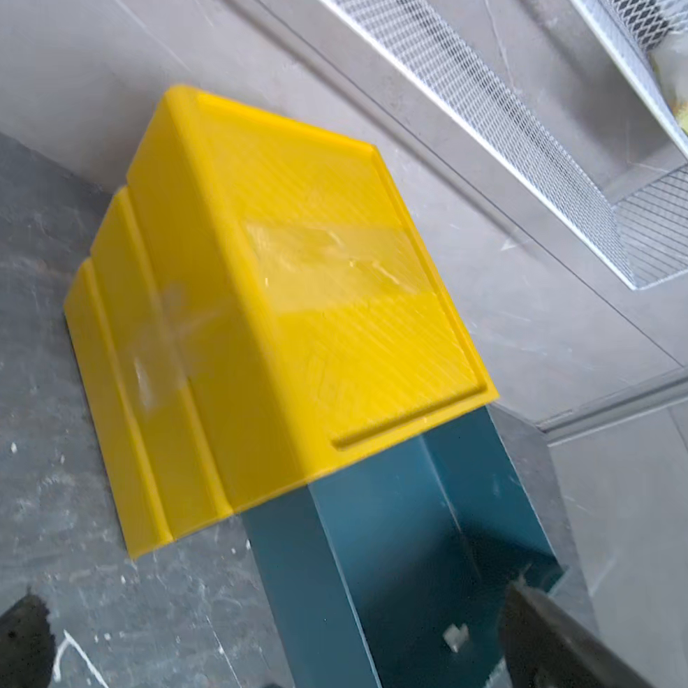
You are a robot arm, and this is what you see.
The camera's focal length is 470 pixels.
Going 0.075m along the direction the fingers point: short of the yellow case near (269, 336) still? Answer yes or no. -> Yes
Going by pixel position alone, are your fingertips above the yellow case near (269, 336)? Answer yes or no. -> No
